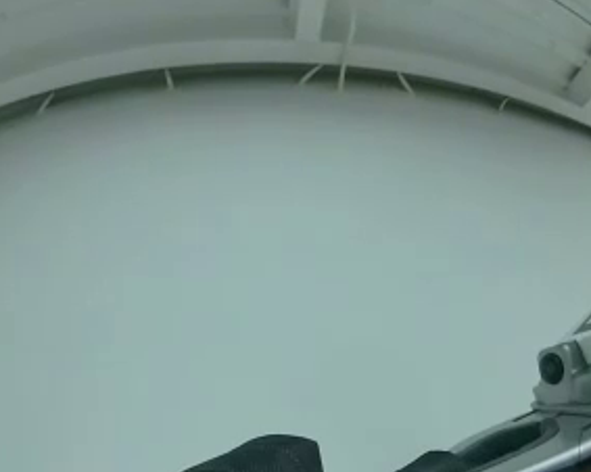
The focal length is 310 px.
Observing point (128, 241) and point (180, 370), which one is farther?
point (128, 241)

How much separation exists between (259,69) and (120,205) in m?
1.078

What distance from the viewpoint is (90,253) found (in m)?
0.877

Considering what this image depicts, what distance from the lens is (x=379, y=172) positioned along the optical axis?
4.084ft

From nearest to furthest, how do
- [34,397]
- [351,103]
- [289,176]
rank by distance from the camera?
[34,397], [289,176], [351,103]

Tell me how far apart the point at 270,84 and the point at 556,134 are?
76.09 inches

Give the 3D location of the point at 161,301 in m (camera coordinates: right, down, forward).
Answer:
(-0.355, 0.159, 0.797)

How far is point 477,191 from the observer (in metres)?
1.278

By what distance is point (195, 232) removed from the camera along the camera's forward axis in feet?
3.135

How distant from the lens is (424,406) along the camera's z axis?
0.666 metres

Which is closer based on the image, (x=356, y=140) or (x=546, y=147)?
(x=356, y=140)

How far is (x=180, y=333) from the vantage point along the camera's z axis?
74.5 cm

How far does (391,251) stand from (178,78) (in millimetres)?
1356

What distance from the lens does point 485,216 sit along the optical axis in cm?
118.2

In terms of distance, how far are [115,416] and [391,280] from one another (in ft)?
2.692

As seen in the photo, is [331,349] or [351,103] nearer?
[331,349]

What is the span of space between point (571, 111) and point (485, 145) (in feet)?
3.898

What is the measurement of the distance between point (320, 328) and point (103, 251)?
2.216 ft

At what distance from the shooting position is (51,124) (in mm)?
1319

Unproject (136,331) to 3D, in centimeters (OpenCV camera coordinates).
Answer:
(-40.7, 22.1, 73.6)

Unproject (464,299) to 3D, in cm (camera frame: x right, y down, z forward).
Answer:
(52.6, 17.5, 89.8)

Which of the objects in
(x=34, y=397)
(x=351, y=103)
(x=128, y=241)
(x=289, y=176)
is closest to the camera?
(x=34, y=397)

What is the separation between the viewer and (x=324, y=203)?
3.579ft
